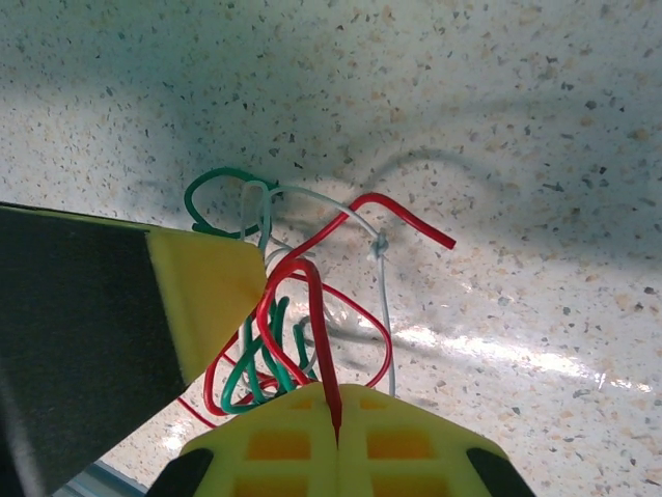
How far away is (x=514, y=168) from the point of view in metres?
0.12

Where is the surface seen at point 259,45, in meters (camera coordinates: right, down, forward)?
(-0.026, -0.074, 0.147)

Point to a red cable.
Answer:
(310,301)

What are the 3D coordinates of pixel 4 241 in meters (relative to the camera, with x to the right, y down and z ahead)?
(-0.049, -0.001, 0.060)

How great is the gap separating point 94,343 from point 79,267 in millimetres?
14

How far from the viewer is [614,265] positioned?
11.2 centimetres

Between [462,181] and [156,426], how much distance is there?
0.23 meters

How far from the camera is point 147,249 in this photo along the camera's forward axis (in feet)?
0.27

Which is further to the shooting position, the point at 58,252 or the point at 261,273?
the point at 261,273

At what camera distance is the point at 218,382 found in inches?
8.23

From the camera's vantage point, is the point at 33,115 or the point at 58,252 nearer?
the point at 58,252

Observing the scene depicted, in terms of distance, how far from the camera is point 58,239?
0.224 ft

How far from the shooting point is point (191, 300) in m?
0.09

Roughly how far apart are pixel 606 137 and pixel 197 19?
5.80 inches

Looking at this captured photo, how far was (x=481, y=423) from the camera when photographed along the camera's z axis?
144 millimetres

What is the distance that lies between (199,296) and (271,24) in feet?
0.34

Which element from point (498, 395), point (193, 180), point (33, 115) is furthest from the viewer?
point (33, 115)

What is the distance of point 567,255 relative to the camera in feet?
0.39
